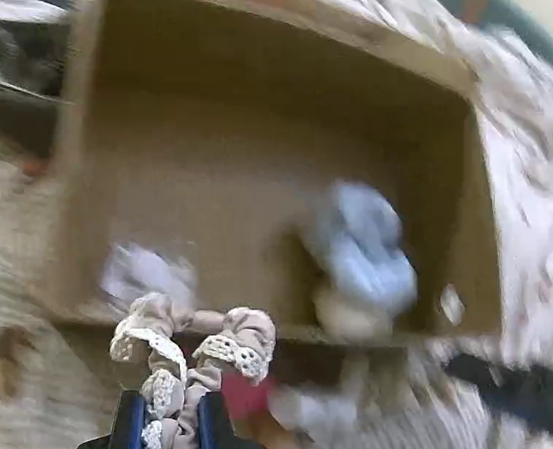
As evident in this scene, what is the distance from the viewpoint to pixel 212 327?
0.486 feet

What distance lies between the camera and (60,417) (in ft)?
0.646

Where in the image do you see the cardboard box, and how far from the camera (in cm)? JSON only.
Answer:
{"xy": [486, 199], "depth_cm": 30.5}

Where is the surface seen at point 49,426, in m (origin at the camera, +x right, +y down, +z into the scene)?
(-0.113, 0.103, 0.190)

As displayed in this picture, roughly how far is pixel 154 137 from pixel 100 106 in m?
0.046

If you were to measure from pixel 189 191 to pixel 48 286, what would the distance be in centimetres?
15.7

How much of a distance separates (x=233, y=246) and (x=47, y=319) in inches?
5.34

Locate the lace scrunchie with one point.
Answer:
(187, 373)

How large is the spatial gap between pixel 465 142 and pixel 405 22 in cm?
78.9

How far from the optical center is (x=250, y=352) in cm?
13.6

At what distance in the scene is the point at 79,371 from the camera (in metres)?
0.221

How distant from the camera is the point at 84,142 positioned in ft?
0.943

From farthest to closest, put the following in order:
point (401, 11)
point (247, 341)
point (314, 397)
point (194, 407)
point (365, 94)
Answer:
point (401, 11)
point (365, 94)
point (314, 397)
point (247, 341)
point (194, 407)

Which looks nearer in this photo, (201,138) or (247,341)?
(247,341)

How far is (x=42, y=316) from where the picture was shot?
232mm

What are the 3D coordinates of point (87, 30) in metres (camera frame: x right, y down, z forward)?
(-0.092, -0.105, 0.205)

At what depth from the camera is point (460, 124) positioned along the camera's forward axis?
0.333 metres

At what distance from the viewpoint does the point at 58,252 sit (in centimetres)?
17.3

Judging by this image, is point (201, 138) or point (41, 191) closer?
point (41, 191)
